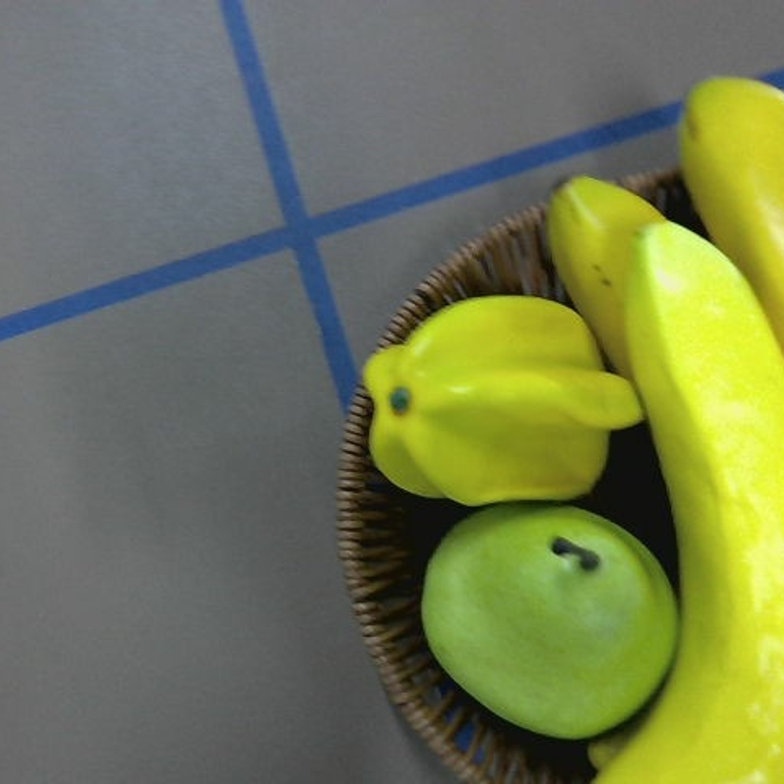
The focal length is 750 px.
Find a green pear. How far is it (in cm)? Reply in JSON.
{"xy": [551, 619], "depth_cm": 20.3}
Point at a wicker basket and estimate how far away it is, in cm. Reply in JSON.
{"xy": [391, 530], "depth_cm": 26.7}
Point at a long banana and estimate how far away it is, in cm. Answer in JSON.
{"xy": [726, 722], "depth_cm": 20.0}
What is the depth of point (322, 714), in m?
0.285
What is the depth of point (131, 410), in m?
0.314
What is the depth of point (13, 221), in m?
0.336
